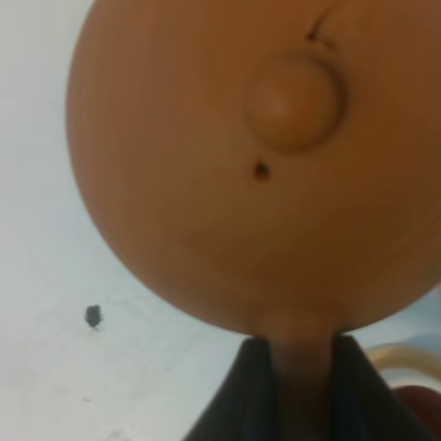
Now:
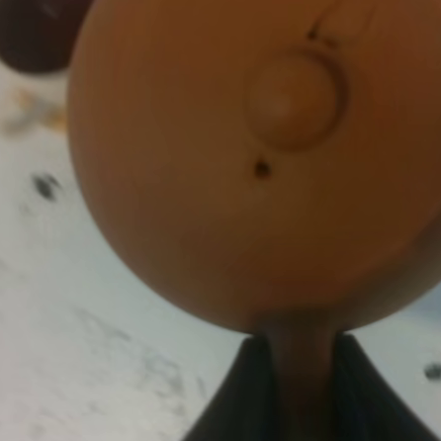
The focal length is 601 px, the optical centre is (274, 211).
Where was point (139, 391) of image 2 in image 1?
out of view
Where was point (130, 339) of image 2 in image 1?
out of view
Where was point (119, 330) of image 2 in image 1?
out of view
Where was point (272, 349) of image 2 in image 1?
on the gripper
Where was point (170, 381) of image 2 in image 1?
out of view
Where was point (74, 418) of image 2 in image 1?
out of view
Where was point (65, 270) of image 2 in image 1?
out of view
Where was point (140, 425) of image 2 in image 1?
out of view
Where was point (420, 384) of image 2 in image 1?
out of view
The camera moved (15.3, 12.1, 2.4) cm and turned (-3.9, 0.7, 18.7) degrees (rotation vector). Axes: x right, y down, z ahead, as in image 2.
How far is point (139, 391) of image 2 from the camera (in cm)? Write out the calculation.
In image 1: out of view, so can't triangulate
Estimated depth ≈ 23.7 cm
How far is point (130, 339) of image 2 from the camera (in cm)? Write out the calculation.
In image 1: out of view, so can't triangulate
Estimated depth ≈ 23.8 cm
